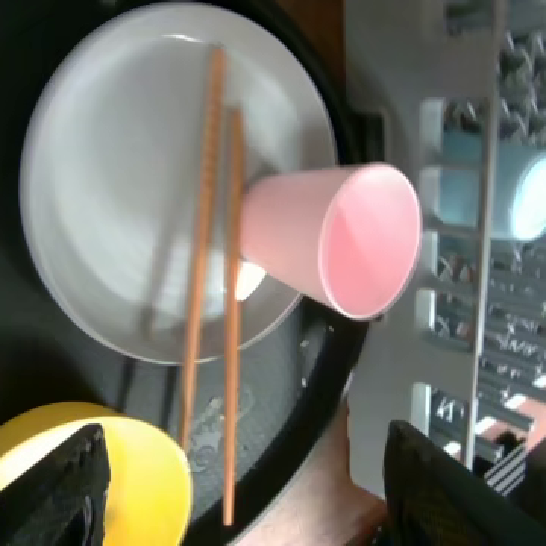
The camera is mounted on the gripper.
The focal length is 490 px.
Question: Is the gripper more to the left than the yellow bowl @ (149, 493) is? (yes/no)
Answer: no

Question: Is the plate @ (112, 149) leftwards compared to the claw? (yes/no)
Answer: yes

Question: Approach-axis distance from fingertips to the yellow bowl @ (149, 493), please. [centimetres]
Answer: 12.1 centimetres from the fingertips.

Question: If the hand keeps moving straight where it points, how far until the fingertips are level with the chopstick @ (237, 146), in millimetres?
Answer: About 219 millimetres, forward only.

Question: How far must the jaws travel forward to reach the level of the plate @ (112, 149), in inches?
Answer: Approx. 7.0 inches.

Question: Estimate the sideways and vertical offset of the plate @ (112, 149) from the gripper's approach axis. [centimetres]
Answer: Move the gripper 6.8 centimetres to the left and 2.0 centimetres up.

